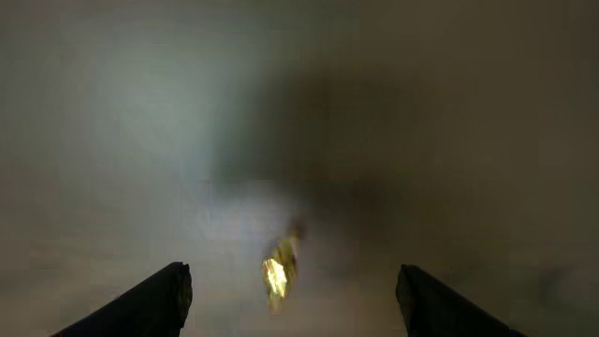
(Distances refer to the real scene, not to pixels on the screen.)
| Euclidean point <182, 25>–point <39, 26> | 7.4 centimetres |
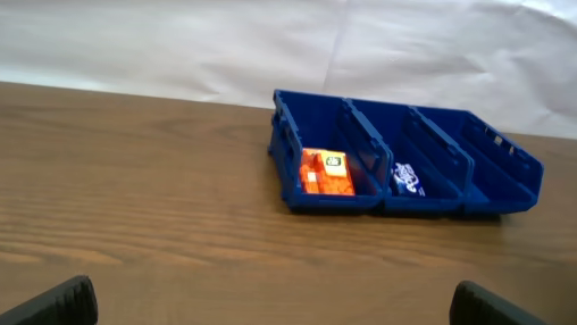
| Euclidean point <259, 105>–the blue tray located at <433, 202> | 31.9 centimetres |
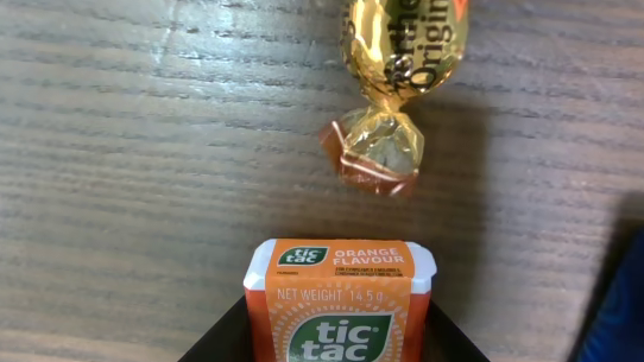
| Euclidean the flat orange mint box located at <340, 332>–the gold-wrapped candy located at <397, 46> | 5.3 centimetres |
